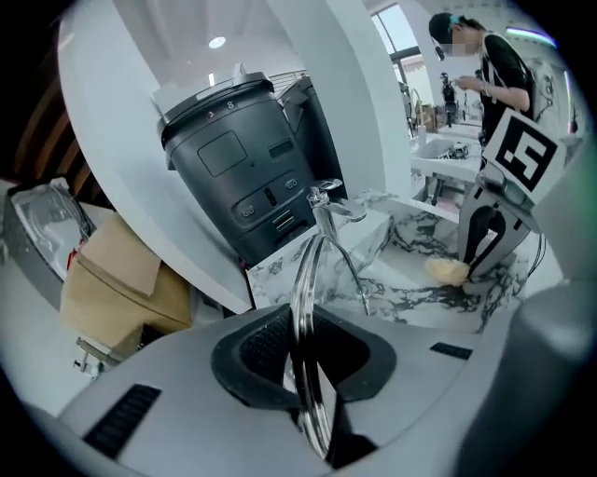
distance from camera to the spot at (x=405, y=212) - 32.2 centimeters
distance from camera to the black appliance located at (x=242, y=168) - 51.5 centimeters
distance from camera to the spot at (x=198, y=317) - 70.2 centimeters
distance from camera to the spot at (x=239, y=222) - 60.4 centimeters
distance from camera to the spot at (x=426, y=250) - 31.1 centimeters
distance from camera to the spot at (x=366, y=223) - 37.6 centimeters
